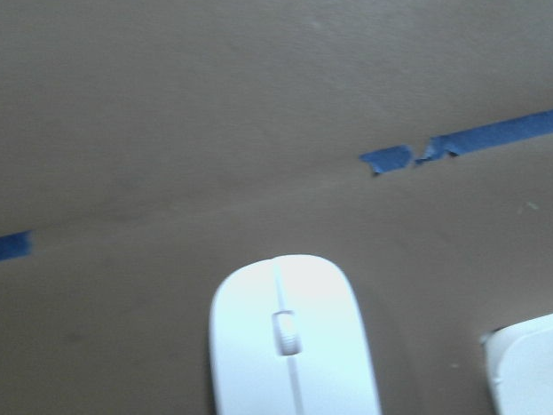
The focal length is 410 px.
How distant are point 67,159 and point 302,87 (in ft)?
0.338

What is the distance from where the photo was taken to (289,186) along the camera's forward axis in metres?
0.173

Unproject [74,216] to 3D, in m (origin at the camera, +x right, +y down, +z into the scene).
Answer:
(-0.084, 0.004, 0.170)

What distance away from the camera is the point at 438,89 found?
0.177 metres

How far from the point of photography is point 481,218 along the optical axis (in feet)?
0.570

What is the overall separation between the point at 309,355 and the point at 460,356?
6.8 cm

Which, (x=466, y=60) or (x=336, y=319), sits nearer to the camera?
(x=336, y=319)

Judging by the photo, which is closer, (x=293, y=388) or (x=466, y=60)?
(x=293, y=388)

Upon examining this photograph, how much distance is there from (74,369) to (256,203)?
0.329ft

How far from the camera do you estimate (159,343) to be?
0.551 feet

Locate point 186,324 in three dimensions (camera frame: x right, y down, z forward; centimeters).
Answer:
(-3.7, 4.8, 16.9)

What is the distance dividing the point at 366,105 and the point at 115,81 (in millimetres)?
106

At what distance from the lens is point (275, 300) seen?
153mm

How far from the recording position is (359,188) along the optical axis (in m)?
0.174

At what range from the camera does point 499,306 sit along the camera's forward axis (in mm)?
172

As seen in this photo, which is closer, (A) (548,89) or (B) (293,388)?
(B) (293,388)

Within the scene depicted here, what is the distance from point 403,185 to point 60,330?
15.4 cm

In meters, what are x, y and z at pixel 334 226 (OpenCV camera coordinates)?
(0.024, 0.008, 0.172)

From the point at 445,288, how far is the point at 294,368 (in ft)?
0.237

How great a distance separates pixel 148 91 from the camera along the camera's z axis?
0.571 ft

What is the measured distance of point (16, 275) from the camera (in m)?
0.168
